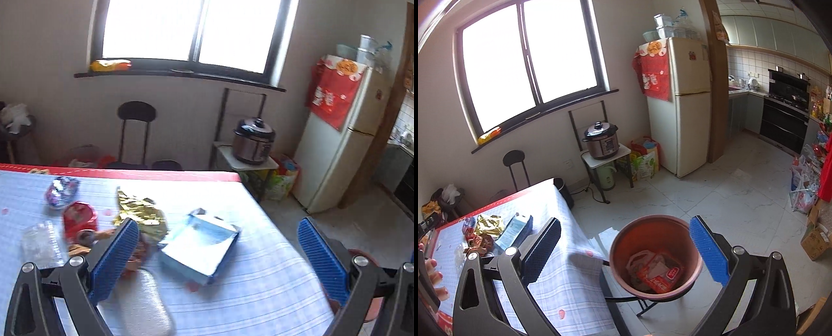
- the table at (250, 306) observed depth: 305 mm
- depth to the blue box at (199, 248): 383 mm
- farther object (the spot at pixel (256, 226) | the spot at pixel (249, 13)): the spot at pixel (249, 13)
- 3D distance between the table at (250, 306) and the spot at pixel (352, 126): 1395 mm
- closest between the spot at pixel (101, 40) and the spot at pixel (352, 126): the spot at pixel (101, 40)
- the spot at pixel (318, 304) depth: 272 mm
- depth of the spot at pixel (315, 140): 1500 mm
